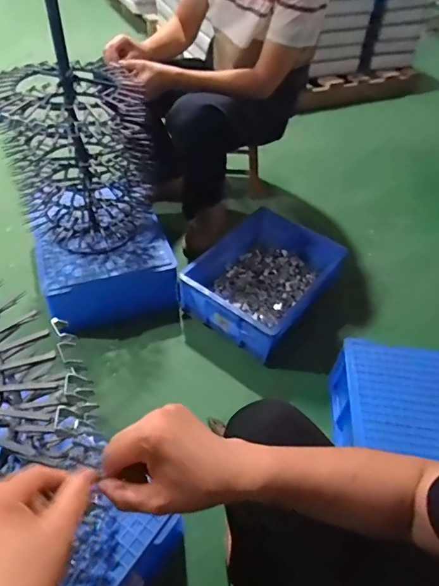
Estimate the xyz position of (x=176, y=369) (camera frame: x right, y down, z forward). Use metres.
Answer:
(-0.108, 0.189, 1.054)

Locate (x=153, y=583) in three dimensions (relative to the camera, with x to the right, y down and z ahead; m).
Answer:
(-0.118, 0.520, 0.760)

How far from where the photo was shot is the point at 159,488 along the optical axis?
0.340 metres

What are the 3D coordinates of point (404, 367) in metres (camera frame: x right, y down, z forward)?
(0.392, 0.157, 0.899)

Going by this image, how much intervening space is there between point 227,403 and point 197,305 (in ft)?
0.894

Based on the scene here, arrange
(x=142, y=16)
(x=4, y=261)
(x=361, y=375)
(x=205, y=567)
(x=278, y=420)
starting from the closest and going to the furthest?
(x=278, y=420) < (x=205, y=567) < (x=361, y=375) < (x=4, y=261) < (x=142, y=16)

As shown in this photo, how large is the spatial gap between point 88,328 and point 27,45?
1829 millimetres

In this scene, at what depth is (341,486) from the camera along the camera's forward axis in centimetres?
39.7

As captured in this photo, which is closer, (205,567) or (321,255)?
(205,567)

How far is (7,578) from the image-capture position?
0.248 meters

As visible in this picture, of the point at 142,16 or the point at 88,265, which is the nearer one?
the point at 88,265

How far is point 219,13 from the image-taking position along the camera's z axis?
1162 millimetres

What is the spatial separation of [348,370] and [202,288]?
39.3 cm

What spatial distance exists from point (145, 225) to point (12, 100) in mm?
415

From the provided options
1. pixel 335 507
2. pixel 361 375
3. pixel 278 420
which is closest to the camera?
pixel 335 507

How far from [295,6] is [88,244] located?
73.5 cm

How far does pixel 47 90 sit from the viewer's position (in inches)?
39.93

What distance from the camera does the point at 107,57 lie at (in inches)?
40.73

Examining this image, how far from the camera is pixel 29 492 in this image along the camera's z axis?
0.302 m

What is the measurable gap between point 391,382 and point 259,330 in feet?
1.007

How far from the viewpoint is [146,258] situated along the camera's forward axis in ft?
3.639

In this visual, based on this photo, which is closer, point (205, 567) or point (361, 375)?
point (205, 567)

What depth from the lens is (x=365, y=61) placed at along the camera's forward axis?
74.19 inches
